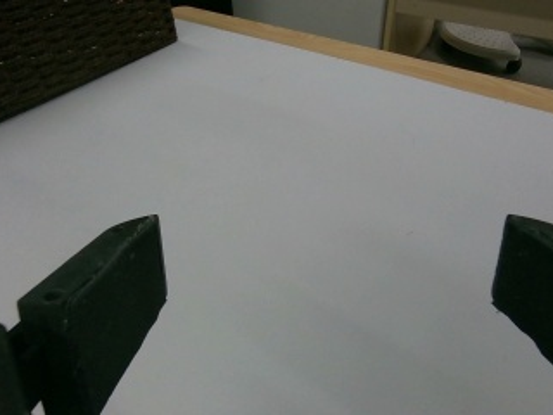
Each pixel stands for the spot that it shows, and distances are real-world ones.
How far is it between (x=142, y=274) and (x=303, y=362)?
148 millimetres

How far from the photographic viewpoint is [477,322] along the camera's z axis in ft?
0.700

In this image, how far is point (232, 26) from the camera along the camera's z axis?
59.8 centimetres

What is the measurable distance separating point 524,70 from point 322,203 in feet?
6.101

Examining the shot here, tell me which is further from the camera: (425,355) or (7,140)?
(7,140)

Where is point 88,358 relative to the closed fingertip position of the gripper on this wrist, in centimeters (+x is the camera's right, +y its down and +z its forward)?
(-4.6, 2.0, -4.6)

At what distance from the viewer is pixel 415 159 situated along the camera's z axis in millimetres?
321

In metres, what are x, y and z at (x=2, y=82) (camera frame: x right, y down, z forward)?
(-0.276, -0.127, 0.391)

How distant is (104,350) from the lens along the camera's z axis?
0.230 feet

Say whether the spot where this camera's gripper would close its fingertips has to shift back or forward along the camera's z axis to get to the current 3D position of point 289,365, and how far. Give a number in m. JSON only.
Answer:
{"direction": "forward", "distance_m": 0.094}

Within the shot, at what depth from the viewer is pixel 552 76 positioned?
1.588 metres

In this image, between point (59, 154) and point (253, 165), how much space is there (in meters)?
0.187

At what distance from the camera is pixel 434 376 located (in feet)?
0.639

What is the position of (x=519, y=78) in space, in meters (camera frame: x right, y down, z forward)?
(1.076, -0.571, 1.600)

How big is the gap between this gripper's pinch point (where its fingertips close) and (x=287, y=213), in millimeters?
176

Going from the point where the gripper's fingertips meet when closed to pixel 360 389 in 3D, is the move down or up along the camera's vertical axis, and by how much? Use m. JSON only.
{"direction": "down", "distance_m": 0.089}

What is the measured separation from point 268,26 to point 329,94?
0.887 ft

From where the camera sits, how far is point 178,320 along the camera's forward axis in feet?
0.757

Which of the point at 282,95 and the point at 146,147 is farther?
the point at 282,95

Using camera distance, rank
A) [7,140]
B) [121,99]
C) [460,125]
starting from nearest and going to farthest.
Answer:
[460,125] → [7,140] → [121,99]

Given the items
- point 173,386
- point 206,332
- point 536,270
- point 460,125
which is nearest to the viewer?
point 536,270

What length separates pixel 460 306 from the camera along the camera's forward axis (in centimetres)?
22.1

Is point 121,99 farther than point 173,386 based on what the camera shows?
Yes

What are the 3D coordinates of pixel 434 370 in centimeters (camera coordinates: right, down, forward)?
(8.5, 8.8, 19.7)

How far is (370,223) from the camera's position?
0.274m

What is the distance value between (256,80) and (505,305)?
40.1 centimetres

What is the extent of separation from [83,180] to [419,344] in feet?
0.965
